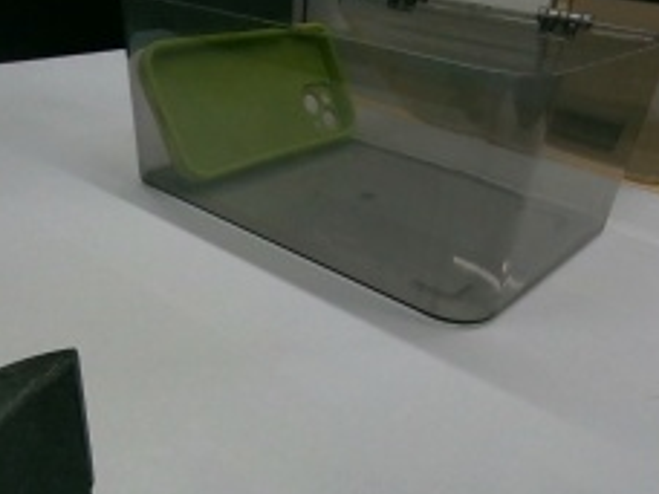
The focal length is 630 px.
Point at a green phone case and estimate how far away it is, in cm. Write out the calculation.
Location: (247, 96)
Endpoints: (225, 32), (265, 162)
Apparent span = sqrt((265 - 225)^2 + (162 - 32)^2) = 136 px
Actual span: about 5.6 cm
Depth = focal length * actual span / apparent span = 630 * 5.6 / 136 = 25.9 cm
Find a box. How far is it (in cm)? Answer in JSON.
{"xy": [394, 145], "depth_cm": 23.3}
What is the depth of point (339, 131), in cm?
24.8
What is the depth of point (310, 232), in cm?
28.3
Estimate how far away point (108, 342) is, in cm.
23.2
